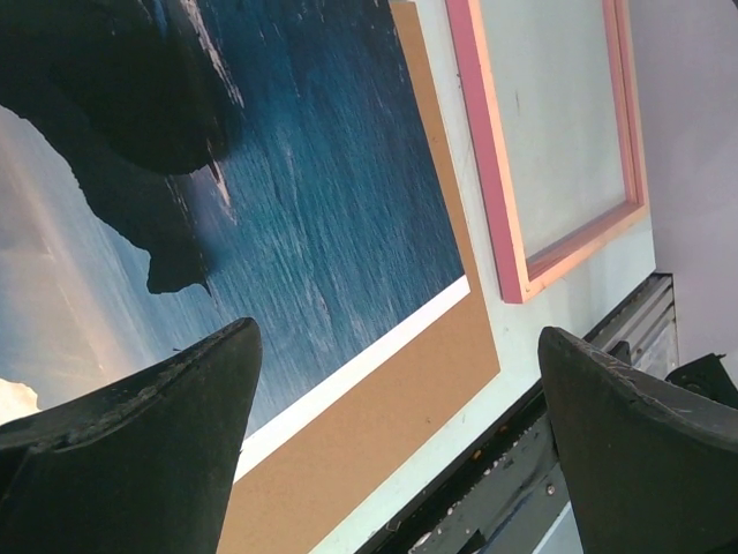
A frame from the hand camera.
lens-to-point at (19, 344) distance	20.6 cm
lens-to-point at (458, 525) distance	39.8 cm
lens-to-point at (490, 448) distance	43.1 cm
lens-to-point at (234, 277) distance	26.7 cm
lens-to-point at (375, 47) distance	33.1 cm
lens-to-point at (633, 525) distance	8.6 cm
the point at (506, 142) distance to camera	44.2 cm
